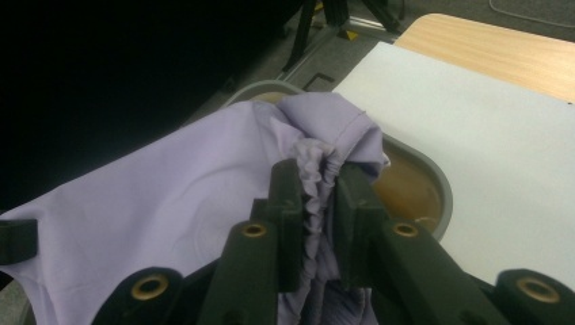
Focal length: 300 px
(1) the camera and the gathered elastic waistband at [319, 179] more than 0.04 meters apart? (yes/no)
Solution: yes
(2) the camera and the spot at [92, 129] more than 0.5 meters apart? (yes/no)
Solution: yes
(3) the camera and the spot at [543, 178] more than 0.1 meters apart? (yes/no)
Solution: yes
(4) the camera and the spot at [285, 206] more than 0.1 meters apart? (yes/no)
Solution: no
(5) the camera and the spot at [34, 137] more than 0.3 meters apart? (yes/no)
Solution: yes
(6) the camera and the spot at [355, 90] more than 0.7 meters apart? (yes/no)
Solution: no
